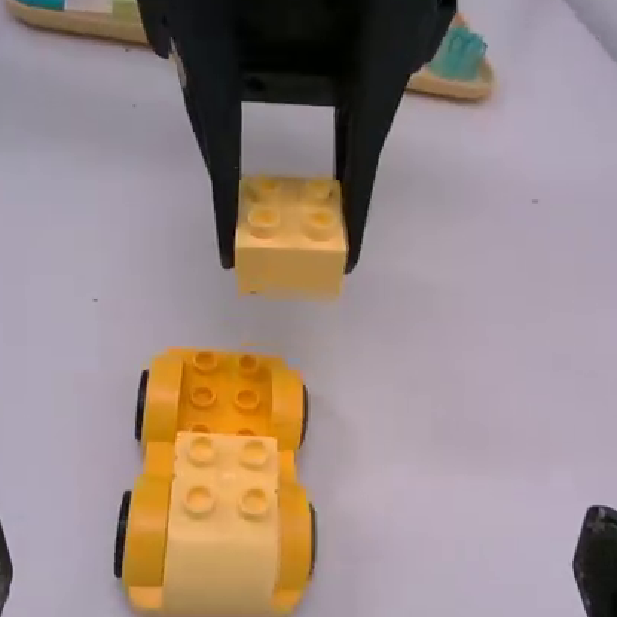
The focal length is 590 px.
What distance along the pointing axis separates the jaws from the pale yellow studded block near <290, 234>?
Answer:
Something like 9.3 centimetres.
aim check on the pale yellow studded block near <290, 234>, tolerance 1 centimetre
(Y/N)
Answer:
N
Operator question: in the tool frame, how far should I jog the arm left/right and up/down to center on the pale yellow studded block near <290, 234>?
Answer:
Go 0.1 centimetres to the left and 2.4 centimetres up.
